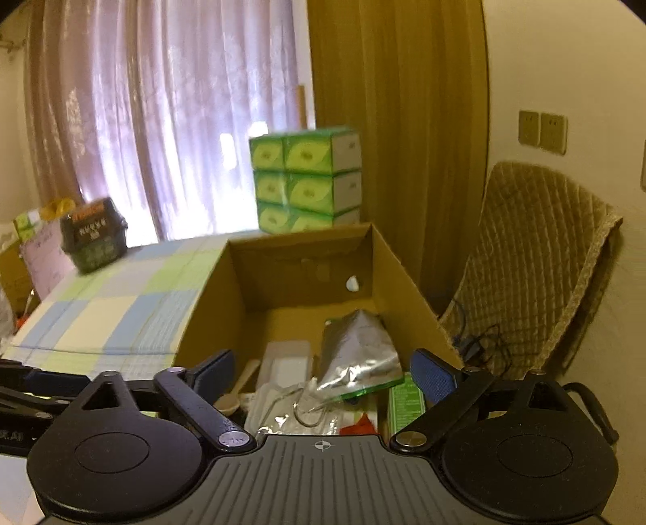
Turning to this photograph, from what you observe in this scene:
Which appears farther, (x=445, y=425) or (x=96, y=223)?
(x=96, y=223)

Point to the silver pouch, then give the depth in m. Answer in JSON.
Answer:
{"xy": [359, 347], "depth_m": 0.297}

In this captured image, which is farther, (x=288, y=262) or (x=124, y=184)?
(x=124, y=184)

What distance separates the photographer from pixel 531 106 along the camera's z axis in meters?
0.511

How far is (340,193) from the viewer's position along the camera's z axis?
1.928 ft

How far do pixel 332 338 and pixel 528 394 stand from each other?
28.4 centimetres

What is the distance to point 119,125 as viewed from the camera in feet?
4.023

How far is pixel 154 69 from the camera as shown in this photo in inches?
44.63

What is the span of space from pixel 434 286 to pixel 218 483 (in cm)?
101.8

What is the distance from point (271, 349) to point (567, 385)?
0.468 meters

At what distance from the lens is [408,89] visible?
0.650 m

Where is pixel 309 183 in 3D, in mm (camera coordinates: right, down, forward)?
(-24, -197, 602)

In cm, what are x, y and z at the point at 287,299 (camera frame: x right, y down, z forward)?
(-5.4, 3.1, 47.8)

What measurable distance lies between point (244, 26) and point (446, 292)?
5.175ft

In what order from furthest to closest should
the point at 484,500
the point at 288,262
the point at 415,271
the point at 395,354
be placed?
1. the point at 415,271
2. the point at 288,262
3. the point at 395,354
4. the point at 484,500

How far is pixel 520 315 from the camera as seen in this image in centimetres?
59.3

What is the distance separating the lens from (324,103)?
66.1 cm

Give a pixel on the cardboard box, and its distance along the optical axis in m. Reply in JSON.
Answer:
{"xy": [202, 299], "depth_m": 0.303}

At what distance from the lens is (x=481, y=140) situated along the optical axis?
730 millimetres
